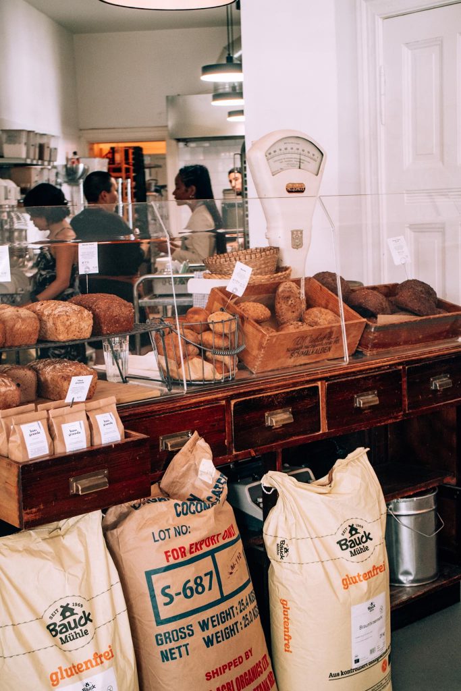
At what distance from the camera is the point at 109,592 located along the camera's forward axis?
5.49 ft

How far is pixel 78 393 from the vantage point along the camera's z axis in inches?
68.6

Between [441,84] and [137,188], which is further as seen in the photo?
[137,188]

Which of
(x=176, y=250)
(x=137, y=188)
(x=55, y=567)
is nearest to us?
(x=55, y=567)

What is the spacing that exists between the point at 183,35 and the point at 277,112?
5638 mm

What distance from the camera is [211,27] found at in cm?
860

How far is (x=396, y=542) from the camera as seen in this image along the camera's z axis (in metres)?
2.58

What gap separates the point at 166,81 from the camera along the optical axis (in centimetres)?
866

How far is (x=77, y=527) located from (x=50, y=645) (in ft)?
0.79

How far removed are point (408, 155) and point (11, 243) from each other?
1.92 m

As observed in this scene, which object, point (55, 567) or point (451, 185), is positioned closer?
point (55, 567)

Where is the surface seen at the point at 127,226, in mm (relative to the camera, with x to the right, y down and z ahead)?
(-291, -338, 2199)

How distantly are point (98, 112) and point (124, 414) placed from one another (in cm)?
758

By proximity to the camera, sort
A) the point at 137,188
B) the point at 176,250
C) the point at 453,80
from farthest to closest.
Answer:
the point at 137,188, the point at 453,80, the point at 176,250

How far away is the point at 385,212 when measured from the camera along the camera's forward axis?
8.87 feet

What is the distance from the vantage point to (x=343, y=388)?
2.21 m

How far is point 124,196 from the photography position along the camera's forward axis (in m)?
8.34

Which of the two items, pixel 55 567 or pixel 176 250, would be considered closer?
pixel 55 567

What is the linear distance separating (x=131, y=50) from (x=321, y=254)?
6.77 meters

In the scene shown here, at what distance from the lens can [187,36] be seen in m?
8.60

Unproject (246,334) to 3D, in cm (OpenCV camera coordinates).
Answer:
(4, -3, 213)

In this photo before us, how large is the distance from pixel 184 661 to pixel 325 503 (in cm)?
51

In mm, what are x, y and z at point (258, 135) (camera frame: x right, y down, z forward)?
(131, -975, 3600)
